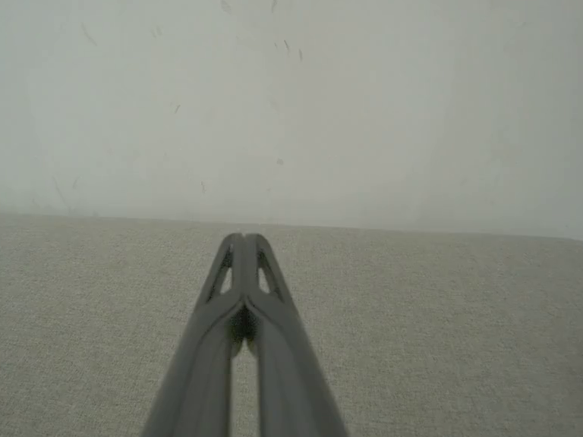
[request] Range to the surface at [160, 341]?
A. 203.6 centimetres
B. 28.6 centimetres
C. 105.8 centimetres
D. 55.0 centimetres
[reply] B.
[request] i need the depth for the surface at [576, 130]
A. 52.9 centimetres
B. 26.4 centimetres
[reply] A.
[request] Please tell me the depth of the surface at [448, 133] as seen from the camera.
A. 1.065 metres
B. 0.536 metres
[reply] B.
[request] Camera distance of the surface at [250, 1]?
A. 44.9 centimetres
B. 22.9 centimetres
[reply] A.
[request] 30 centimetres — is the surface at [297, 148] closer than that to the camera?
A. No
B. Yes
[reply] A.
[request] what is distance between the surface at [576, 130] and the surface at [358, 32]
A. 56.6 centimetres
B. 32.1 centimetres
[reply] B.
